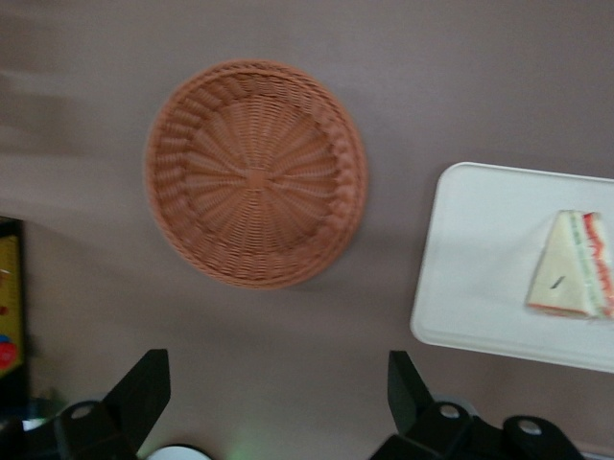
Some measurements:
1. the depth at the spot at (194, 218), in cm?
Approx. 53.9 cm
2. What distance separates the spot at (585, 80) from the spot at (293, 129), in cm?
Approx. 36.7 cm
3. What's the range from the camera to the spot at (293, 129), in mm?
Approx. 498 mm
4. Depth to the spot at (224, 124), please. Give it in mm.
Approx. 508 mm
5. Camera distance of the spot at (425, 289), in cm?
Approx. 53.7 cm
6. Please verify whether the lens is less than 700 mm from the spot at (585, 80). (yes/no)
Yes
